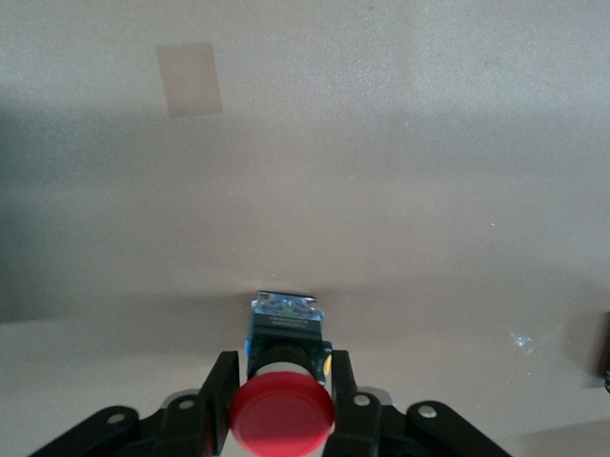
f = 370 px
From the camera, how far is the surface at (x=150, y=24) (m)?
Looks like 0.153 m.
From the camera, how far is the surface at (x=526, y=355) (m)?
Looks like 0.242 m.
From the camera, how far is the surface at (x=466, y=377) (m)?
Looks like 0.240 m.
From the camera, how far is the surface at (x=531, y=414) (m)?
Looks like 0.260 m.
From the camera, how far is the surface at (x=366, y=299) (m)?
Looks like 0.210 m.
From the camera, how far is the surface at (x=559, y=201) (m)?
Looks like 0.209 m.
